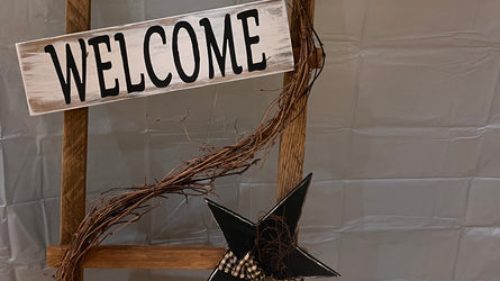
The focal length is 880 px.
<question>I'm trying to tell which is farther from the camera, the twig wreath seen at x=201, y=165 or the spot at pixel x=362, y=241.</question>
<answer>spot at pixel x=362, y=241</answer>
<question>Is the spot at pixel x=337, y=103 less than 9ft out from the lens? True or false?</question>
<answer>true</answer>
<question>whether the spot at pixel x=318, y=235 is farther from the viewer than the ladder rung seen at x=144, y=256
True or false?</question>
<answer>true</answer>
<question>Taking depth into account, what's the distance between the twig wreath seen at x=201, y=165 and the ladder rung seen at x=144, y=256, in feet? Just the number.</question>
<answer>0.6</answer>
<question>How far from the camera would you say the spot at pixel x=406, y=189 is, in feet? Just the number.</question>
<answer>5.5</answer>
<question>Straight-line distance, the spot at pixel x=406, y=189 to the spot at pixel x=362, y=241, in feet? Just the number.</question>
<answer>0.4</answer>
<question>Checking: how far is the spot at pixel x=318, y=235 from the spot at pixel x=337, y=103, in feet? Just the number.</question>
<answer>0.9</answer>
